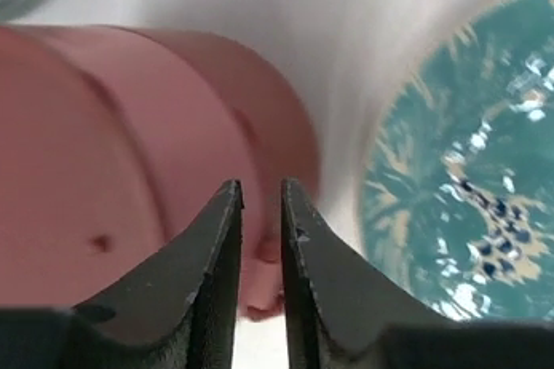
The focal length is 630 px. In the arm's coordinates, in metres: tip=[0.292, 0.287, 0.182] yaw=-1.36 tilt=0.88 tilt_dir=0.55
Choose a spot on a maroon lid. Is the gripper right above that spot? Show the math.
Maroon lid: pixel (51, 218)
Going straight down, the gripper lands at: (376, 132)
Gap right in the picture ≈ -0.074 m
Gap up in the picture ≈ -0.018 m
Picture right, in the arm's axes = (cos(yaw), sin(yaw)) = (cos(-1.36), sin(-1.36)) = (0.209, -0.978)
Picture up, in the arm's axes = (-sin(yaw), cos(yaw)) = (0.978, 0.209)
Move = gap right · picture right + gap up · picture up = -0.074 · (0.209, -0.978) + (-0.018) · (0.978, 0.209) = (-0.033, 0.069) m
Goal = tip + move = (0.292, 0.287) + (-0.033, 0.069) = (0.259, 0.356) m
Length of the move = √((-0.033)² + 0.069²) = 0.076 m
Lined up (within 0.02 m)? 0.076 ≥ 0.02, so no
